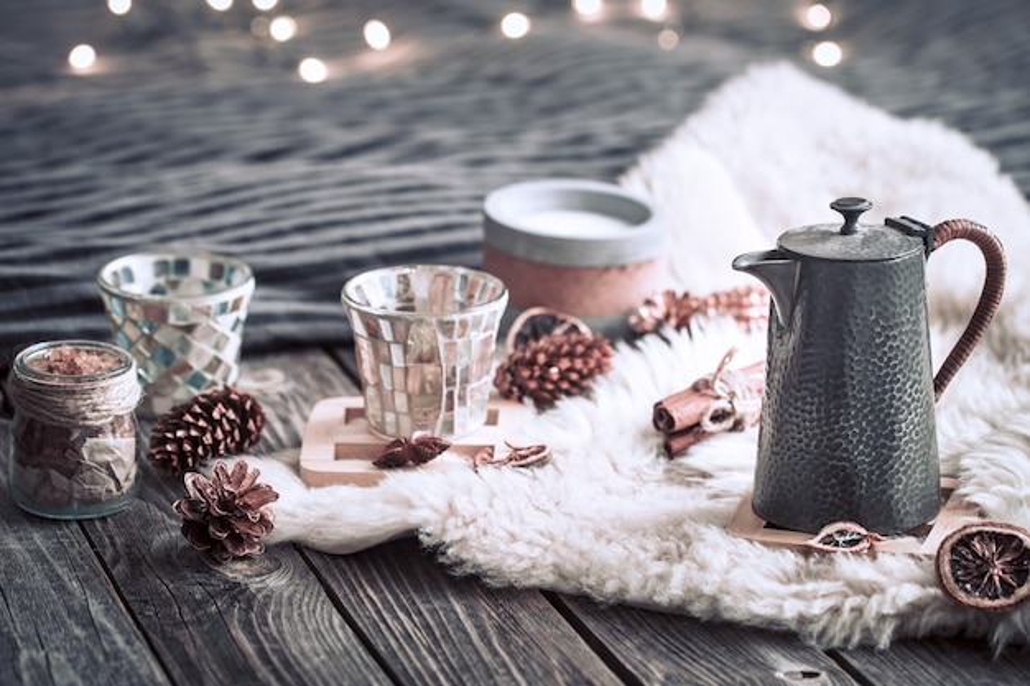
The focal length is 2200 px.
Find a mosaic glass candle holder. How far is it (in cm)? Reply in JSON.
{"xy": [425, 346], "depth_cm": 124.6}
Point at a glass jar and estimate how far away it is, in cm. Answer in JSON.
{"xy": [74, 430], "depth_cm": 119.6}
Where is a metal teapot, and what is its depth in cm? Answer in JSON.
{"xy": [858, 372], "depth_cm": 113.2}
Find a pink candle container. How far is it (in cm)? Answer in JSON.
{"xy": [575, 249], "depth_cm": 140.9}
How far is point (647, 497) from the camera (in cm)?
123.0
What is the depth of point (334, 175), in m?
1.695
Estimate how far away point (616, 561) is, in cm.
115.5
